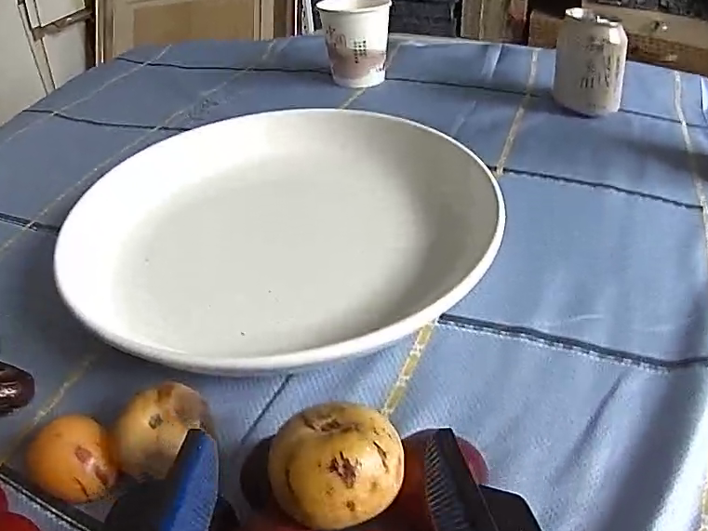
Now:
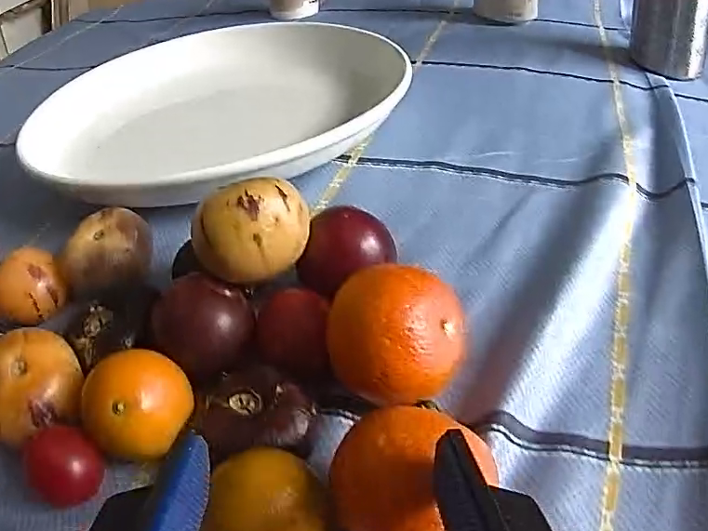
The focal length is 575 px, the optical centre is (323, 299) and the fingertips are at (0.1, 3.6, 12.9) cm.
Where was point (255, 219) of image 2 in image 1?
[350, 486]
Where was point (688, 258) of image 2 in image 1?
out of view
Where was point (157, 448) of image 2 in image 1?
out of view
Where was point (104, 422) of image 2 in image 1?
out of view
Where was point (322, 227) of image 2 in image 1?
[412, 459]
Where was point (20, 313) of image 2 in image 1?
[65, 494]
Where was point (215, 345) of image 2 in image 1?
out of view
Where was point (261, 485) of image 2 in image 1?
out of view
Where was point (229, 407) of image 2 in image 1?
out of view
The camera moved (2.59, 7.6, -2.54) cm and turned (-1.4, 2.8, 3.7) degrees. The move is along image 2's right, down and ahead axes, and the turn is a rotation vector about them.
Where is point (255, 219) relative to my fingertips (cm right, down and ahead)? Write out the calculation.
In image 1: (350, 486)
Lens distortion: small
Corrected for the turn = (350, 486) rotated by (1.4, -2.8, -3.7) degrees = (333, 469)
Shift in y = 469 - 219 = 250 px
Pixels from centre = 469 - 299 = 170 px
Depth = (focal length · move down - pixels from centre · move ahead) / shift = (575 · 7.6 - 170 · (-2.54)) / 250 = (4370 - (-431.8)) / 250 = 4801.8 / 250 = 19.2 cm
Right of the camera = (x - centre x) · depth / focal length = (255 - 323) · 19.2 / 575 = -2.3 cm
Down from the camera = (y - centre y) · depth / focal length = (219 - 299) · 19.2 / 575 = -2.7 cm
From the fingertips = (right, down, depth) - fingertips = (-2.3, -2.7, 19.2) - (0.1, 3.6, 12.9) = (-2.4, -6.3, 6.3) cm
Between the fingers? no
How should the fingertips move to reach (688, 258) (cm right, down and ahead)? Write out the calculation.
In image 1: out of view, so can't triangulate
Depth by eye ≈ 21.8 cm
Right of the camera ≈ 16.3 cm
Down from the camera ≈ -1.8 cm
From the fingertips = (right, down, depth) - fingertips = (16.3, -1.8, 21.8) - (0.1, 3.6, 12.9) = (16.2, -5.4, 8.9) cm
Between the fingers? no
